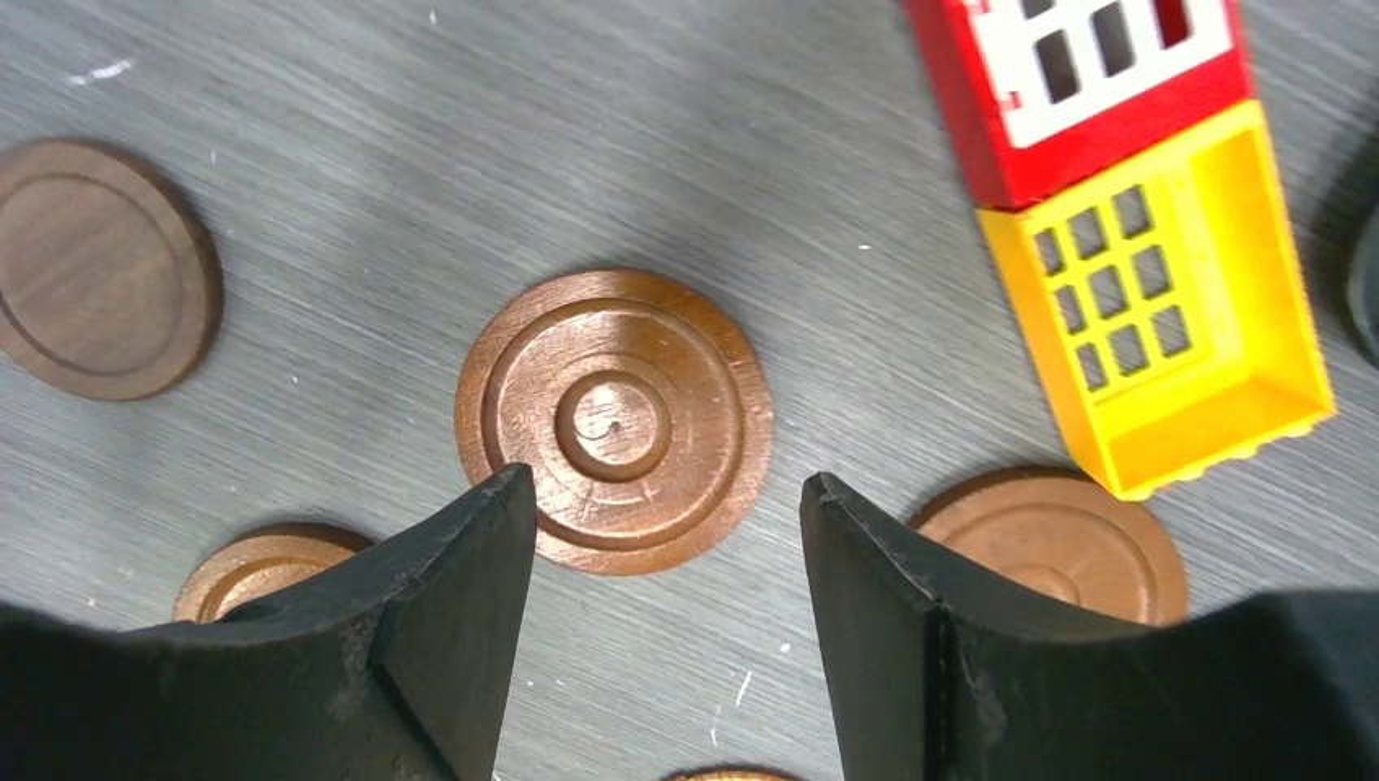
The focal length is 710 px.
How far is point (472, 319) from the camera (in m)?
0.24
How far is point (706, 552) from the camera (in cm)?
26.3
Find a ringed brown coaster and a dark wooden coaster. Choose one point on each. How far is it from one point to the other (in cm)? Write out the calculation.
Ringed brown coaster: pixel (610, 394), depth: about 24.4 cm
Dark wooden coaster: pixel (1031, 521), depth: about 24.4 cm
Gap across the image: about 15.3 cm
Depth gap = 24.4 - 24.4 = 0.0 cm
Straight-line distance = sqrt(gap across the image^2 + depth gap^2) = sqrt(15.3^2 + 0.0^2) = 15.3 cm
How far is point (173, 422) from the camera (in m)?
0.26
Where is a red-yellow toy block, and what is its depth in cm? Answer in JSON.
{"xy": [1152, 275], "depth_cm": 22.6}
